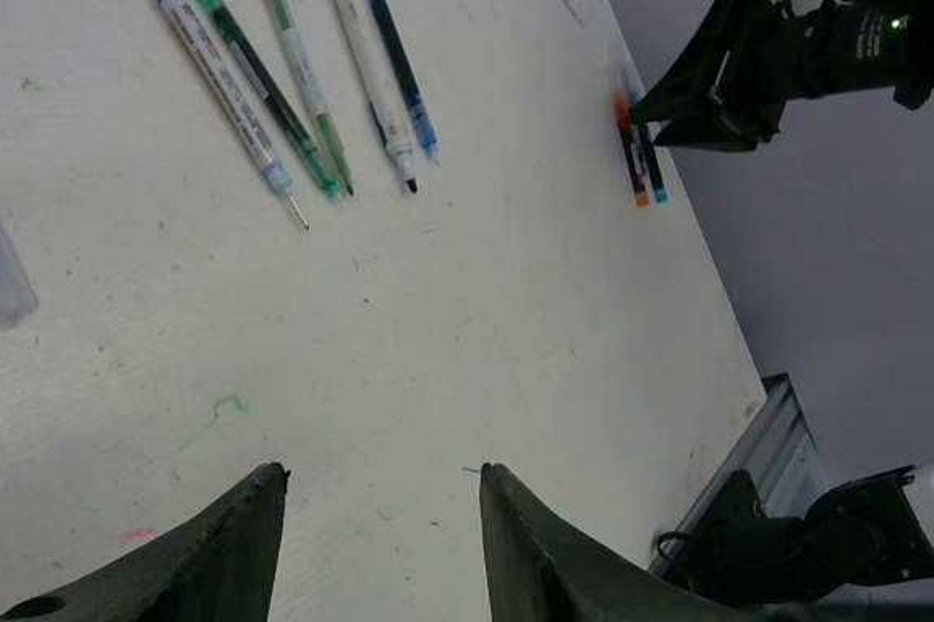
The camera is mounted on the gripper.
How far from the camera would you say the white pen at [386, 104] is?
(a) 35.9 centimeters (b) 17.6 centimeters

a

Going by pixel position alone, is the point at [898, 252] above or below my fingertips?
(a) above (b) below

a

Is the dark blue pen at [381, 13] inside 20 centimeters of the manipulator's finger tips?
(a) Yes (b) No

b

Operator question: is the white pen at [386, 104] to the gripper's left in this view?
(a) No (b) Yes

b

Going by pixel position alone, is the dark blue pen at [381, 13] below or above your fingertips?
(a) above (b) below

a

